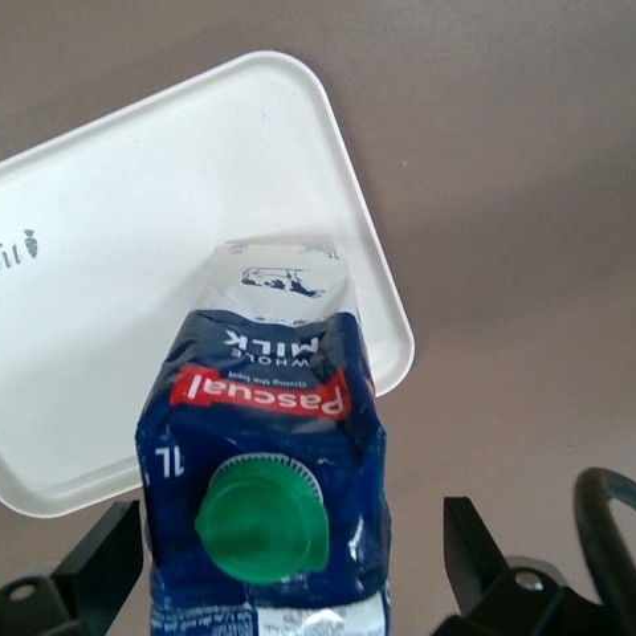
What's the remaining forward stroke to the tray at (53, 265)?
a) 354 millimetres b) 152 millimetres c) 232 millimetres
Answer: b
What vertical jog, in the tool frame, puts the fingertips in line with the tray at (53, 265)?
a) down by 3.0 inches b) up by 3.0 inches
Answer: b
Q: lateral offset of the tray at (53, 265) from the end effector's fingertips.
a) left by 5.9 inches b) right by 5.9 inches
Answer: a
